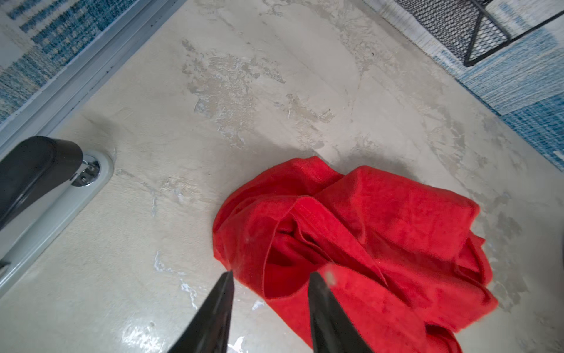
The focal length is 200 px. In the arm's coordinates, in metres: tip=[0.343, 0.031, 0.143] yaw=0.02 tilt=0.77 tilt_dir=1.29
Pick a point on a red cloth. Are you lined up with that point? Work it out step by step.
Red cloth: pixel (367, 227)
Where the gripper would land if lowered straight down: (236, 253)
Offset right in the image ≈ 0.127 m
Offset up in the image ≈ 0.024 m
Image right, in the arm's axes = (cos(yaw), sin(yaw)) = (cos(0.02), sin(0.02)) = (1.000, 0.020)
Image up, in the arm's axes = (-sin(yaw), cos(yaw)) = (-0.020, 1.000)
Move = offset right × image right + offset up × image up = 0.127 × (1.000, 0.020) + 0.024 × (-0.020, 1.000) = (0.127, 0.027) m
Goal = tip + move = (0.343, 0.031) + (0.127, 0.027) = (0.470, 0.058) m
Length of the move = √(0.127² + 0.027²) = 0.130 m
Lined up (within 0.02 m)? 0.130 ≥ 0.02, so no
